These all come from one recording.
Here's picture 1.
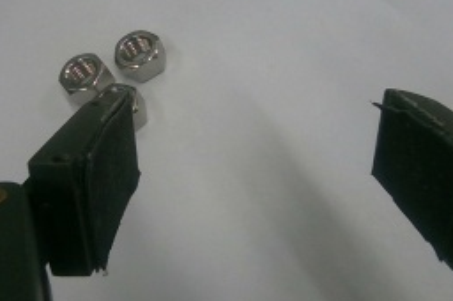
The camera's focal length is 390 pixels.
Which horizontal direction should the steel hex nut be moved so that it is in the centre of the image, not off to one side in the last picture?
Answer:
right
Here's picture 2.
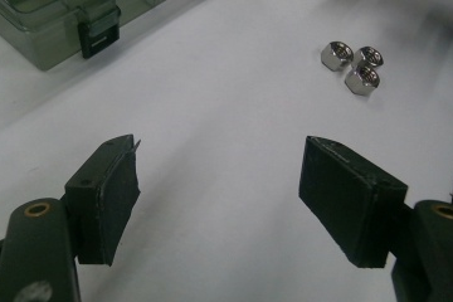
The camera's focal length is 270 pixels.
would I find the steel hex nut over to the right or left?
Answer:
right
